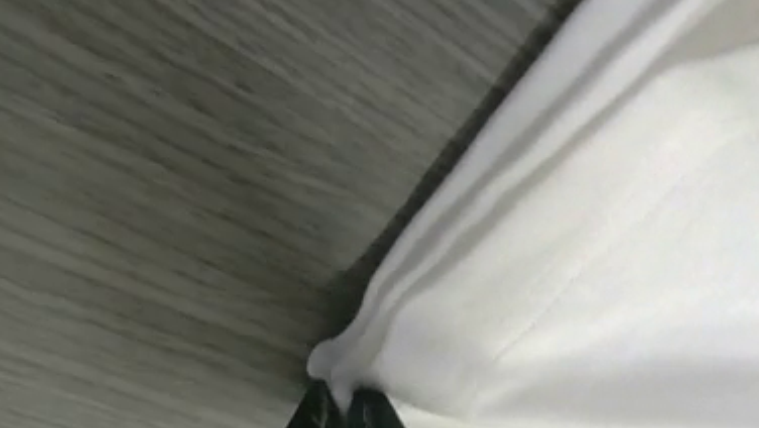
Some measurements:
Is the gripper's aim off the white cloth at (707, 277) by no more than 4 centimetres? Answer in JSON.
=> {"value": false}
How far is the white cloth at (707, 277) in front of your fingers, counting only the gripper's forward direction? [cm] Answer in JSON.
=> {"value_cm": 1.9}
